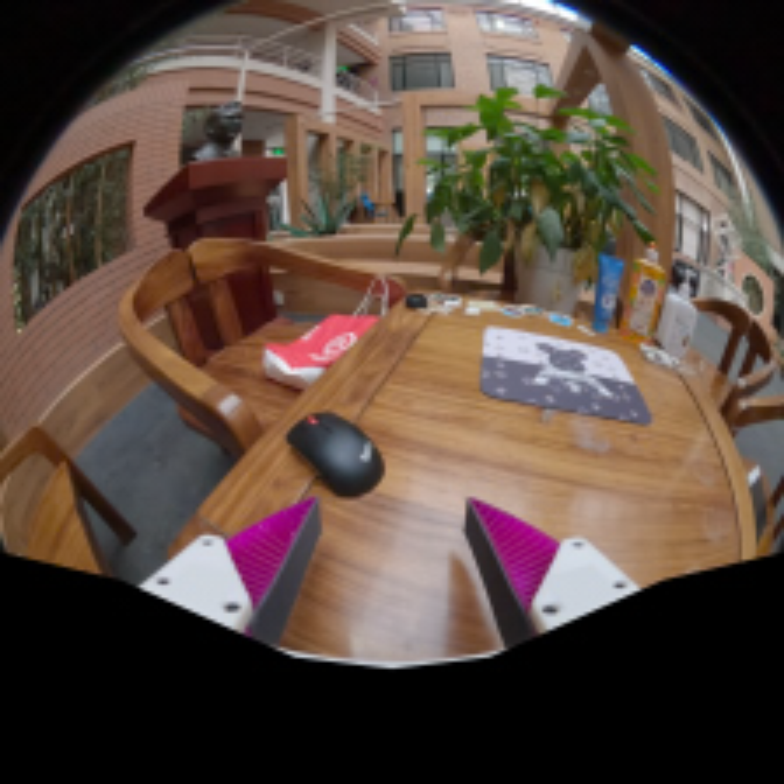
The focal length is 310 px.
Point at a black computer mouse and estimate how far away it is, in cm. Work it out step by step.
Position in the image: (337, 453)
Edges: (316, 474), (358, 432)
Size in the image = √((358 - 316)² + (474 - 432)²) = 59 px
Physical size ≈ 5.1 cm
Distance from the camera = focal length × physical size / size in the image = 310 × 5.1 / 59 = 26.8 cm
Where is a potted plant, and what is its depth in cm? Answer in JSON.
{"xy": [533, 194], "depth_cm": 72.6}
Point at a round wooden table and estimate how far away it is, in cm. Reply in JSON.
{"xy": [439, 474], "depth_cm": 26.0}
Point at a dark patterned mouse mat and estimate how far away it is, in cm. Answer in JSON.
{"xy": [565, 372], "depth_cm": 38.4}
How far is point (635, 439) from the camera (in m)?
0.272
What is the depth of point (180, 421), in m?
1.191
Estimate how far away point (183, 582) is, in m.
0.064
